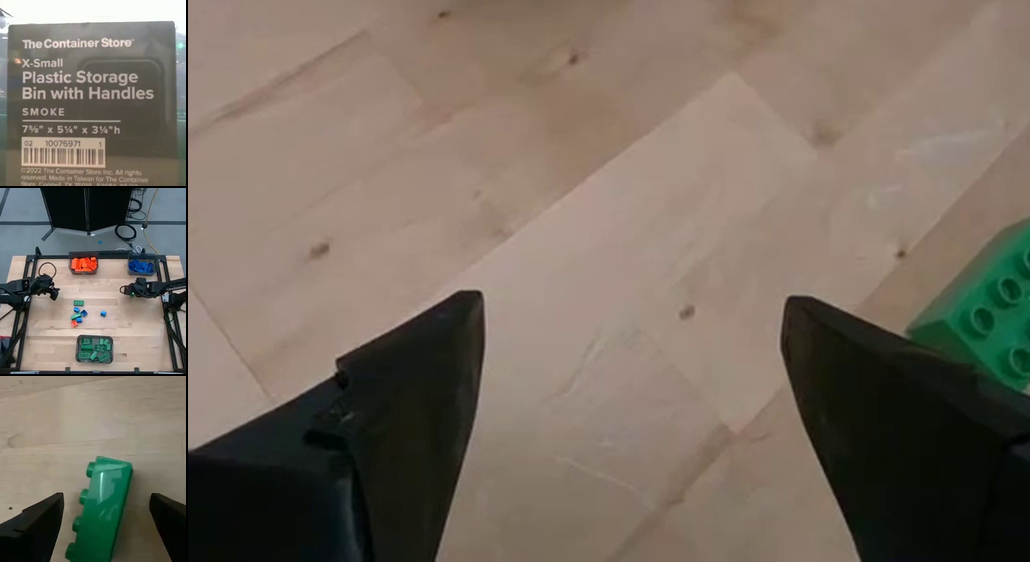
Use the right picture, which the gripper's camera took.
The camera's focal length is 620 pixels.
To be in line with the flat green block @ (x=1013, y=299), the fingertips should slide 13.5 cm right.
Along the tool axis, the flat green block @ (x=1013, y=299) sits beyond the tool tip by 8.8 cm.
